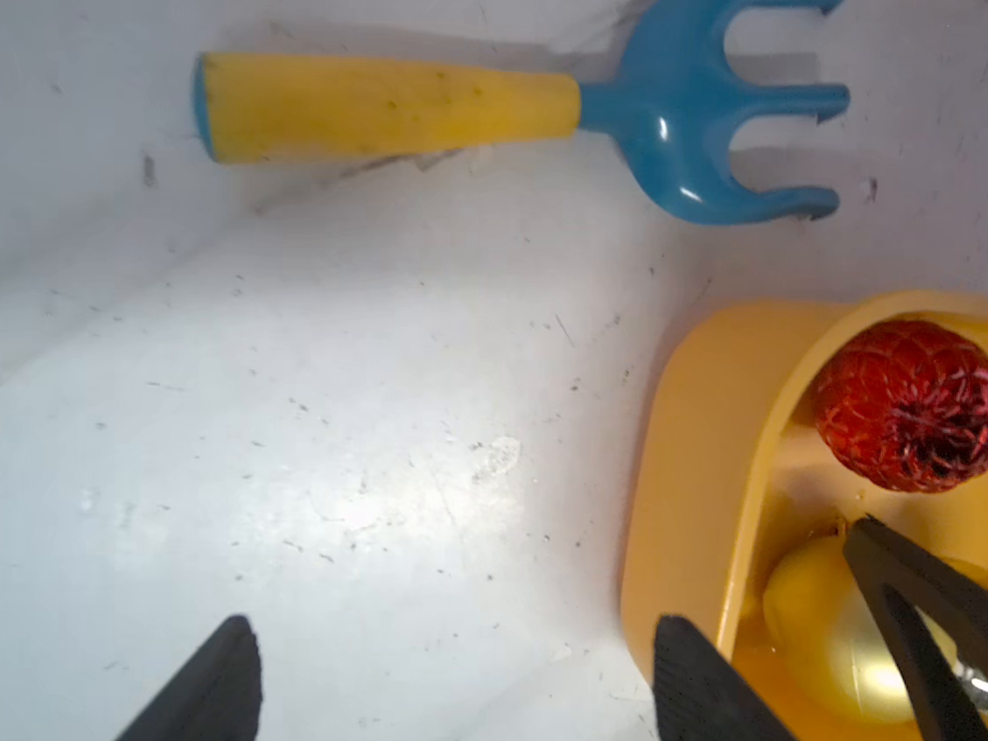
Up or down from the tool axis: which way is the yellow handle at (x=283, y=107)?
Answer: up
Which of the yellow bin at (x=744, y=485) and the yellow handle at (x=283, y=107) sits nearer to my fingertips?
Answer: the yellow bin
